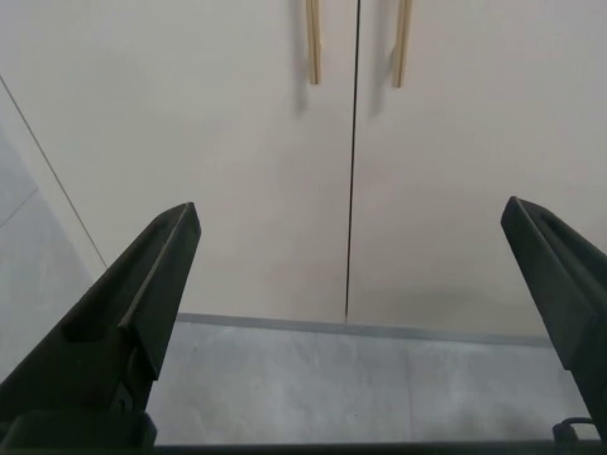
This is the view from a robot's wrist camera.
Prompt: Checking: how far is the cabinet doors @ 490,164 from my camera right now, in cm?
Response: 44.3 centimetres from the camera.

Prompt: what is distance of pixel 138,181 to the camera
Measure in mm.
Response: The camera is 515 millimetres from pixel 138,181.

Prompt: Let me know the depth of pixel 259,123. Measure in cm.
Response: The depth is 44.1 centimetres.

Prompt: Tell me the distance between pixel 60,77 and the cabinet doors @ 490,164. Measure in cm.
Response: Looks like 45.2 centimetres.

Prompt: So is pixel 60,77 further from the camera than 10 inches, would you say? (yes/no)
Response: Yes

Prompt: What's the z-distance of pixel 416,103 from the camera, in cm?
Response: 40.5 centimetres or so.

